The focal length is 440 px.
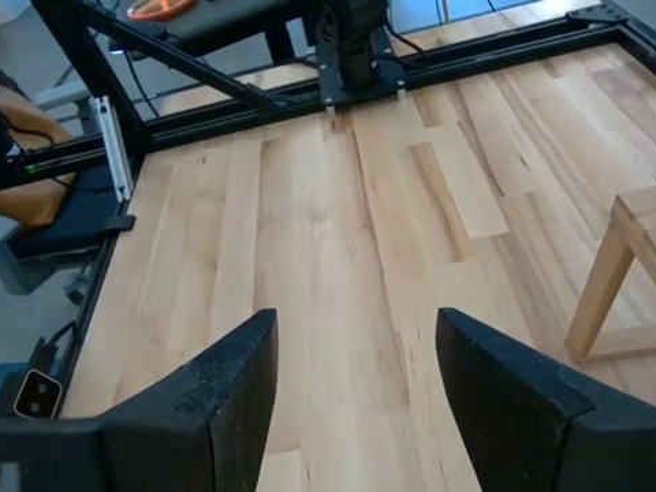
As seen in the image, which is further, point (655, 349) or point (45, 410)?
point (45, 410)

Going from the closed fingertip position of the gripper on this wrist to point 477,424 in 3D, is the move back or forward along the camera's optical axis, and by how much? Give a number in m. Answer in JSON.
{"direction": "back", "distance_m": 0.024}

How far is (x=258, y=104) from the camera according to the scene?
0.673 m

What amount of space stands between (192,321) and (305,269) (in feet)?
0.434

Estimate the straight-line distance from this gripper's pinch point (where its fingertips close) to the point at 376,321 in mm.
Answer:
316

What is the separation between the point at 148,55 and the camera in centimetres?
59.8

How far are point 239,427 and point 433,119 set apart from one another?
59.7 cm

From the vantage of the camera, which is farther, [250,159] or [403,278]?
[250,159]

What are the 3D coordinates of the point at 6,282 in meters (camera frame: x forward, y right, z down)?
(1.032, -0.769, 0.087)

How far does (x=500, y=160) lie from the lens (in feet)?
1.733

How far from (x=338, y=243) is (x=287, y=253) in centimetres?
5.9

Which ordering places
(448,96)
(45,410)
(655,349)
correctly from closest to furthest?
(655,349) < (45,410) < (448,96)

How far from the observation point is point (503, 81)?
2.082 ft

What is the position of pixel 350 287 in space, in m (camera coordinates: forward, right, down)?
(0.452, 0.023, 0.043)

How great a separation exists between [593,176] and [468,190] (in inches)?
5.19

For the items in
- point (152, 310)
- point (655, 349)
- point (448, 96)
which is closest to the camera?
point (655, 349)

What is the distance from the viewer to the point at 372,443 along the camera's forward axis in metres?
0.347

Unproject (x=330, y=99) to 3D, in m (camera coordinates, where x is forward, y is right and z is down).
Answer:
(0.657, 0.003, -0.218)

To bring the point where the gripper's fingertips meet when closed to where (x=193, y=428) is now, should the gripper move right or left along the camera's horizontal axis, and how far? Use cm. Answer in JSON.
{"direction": "left", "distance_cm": 2.5}

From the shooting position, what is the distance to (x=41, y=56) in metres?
3.130

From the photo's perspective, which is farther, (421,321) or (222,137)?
(222,137)

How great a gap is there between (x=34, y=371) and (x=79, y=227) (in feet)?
2.568

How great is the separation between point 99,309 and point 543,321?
1.537 ft

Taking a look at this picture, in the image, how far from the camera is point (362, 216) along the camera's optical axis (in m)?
0.515

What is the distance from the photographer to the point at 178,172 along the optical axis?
65.6cm

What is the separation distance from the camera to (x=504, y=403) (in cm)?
7.5

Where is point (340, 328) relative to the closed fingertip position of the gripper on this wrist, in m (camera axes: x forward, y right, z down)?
(0.313, 0.004, 0.060)
